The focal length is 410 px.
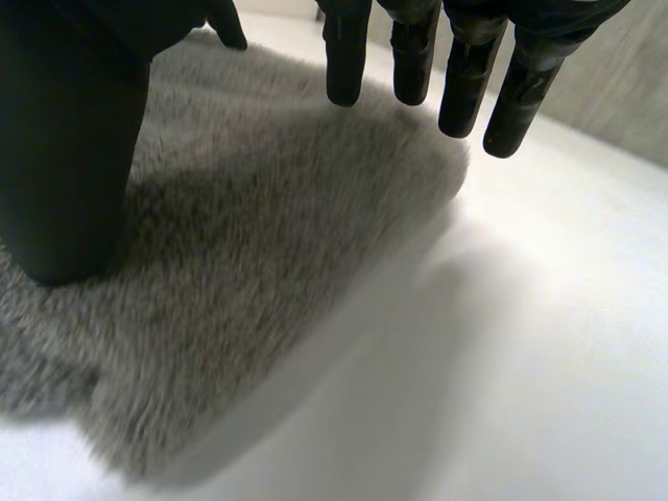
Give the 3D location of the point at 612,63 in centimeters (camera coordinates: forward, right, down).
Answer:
(52.2, 36.1, -23.6)

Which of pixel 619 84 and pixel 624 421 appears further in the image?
pixel 619 84

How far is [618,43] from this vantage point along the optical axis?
0.512 metres

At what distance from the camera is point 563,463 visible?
0.419ft

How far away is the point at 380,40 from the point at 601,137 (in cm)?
42.3

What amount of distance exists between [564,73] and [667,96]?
12.4cm

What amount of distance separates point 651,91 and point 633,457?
0.537 meters

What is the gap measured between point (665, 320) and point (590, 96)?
45.4 cm

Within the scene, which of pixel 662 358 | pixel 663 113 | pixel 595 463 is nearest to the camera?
pixel 595 463

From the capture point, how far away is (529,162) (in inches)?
15.65

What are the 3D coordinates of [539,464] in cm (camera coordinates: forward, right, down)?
(12.6, 6.4, 6.7)

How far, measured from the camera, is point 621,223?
311 mm

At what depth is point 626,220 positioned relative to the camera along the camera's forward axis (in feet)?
1.046

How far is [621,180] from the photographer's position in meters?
0.416

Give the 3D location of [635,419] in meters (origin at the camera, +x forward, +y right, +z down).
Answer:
(0.149, 0.111, 0.063)

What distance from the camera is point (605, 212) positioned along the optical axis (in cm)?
32.4

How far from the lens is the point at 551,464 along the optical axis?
0.415ft

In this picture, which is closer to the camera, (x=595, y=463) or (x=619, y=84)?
(x=595, y=463)

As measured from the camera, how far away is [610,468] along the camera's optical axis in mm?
130

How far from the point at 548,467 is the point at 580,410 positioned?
0.032 meters

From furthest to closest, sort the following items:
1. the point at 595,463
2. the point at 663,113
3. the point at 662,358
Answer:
the point at 663,113, the point at 662,358, the point at 595,463

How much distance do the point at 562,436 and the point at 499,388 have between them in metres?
0.023

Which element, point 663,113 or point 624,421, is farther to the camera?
point 663,113
